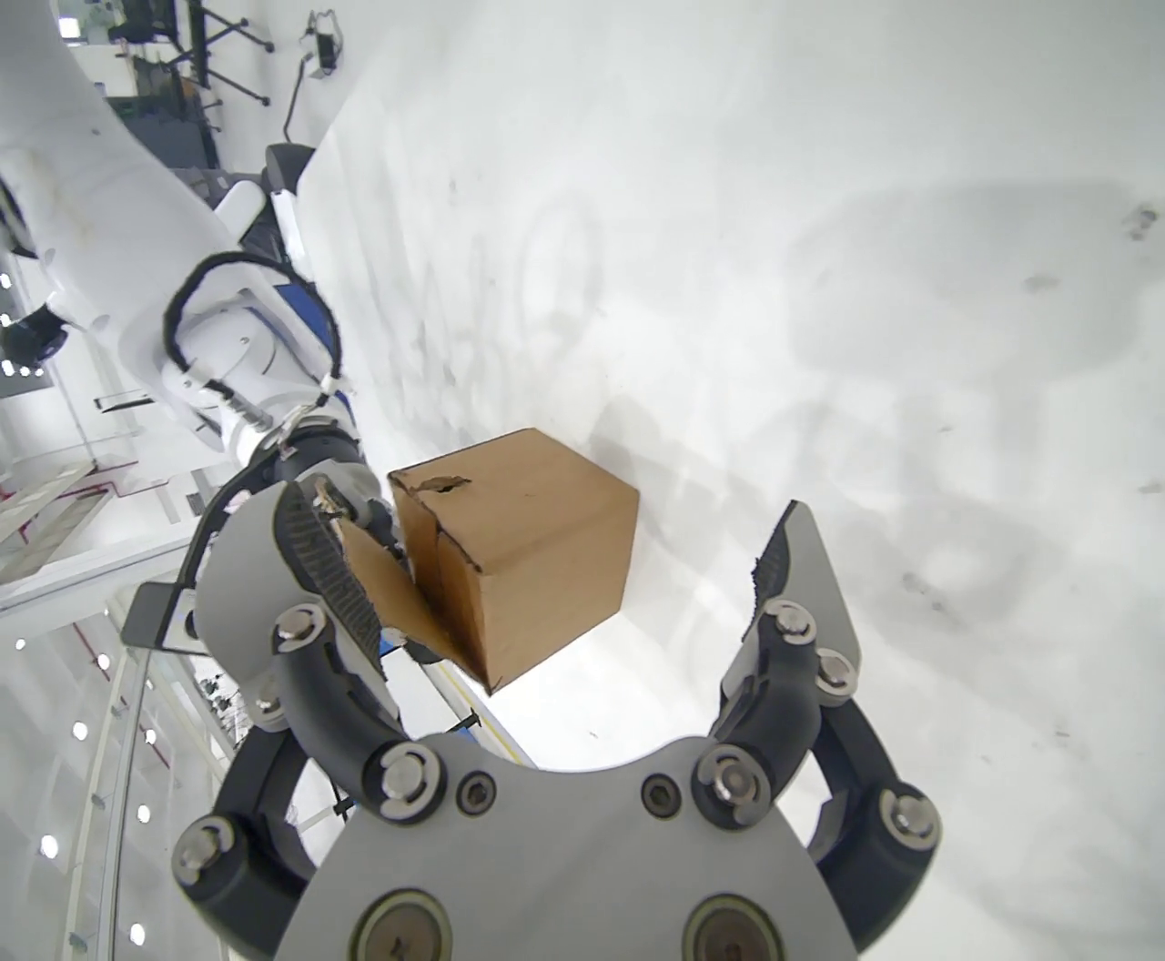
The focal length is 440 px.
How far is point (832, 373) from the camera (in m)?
0.116
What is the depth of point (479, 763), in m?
0.064
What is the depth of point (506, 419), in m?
0.263
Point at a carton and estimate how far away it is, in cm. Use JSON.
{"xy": [564, 510], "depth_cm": 17.6}
